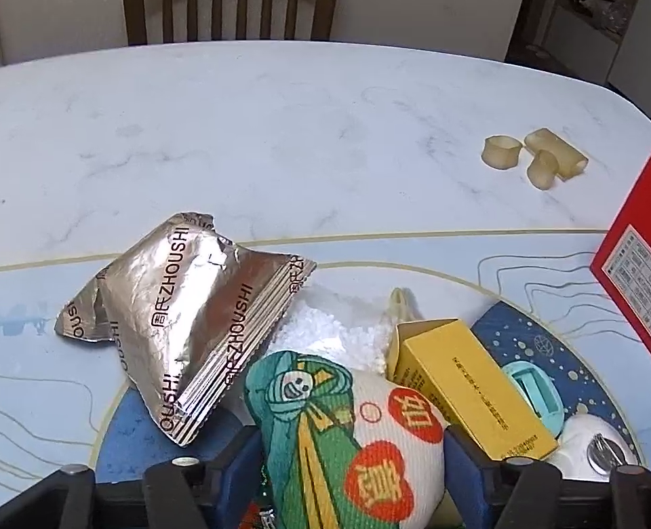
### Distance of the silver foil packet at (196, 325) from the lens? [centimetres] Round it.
around 19 cm

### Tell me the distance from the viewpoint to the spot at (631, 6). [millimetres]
around 2057 mm

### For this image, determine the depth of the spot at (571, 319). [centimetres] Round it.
around 26 cm

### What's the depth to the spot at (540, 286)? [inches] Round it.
around 11 in

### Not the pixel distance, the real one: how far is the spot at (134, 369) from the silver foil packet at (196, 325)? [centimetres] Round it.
around 3 cm

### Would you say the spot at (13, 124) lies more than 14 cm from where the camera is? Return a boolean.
true

